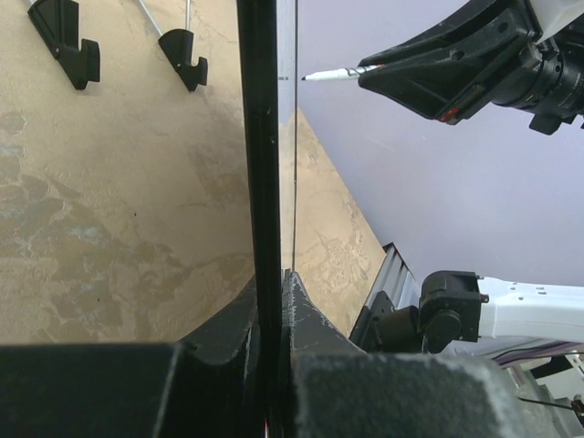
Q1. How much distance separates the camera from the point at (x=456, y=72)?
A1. 289 mm

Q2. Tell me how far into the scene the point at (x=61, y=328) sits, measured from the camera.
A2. 207 mm

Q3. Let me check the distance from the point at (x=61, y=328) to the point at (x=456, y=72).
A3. 337 mm

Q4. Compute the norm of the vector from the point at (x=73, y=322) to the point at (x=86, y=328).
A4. 8 mm

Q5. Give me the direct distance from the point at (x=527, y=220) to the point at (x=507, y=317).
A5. 333 mm

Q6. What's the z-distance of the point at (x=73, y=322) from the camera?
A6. 214 mm

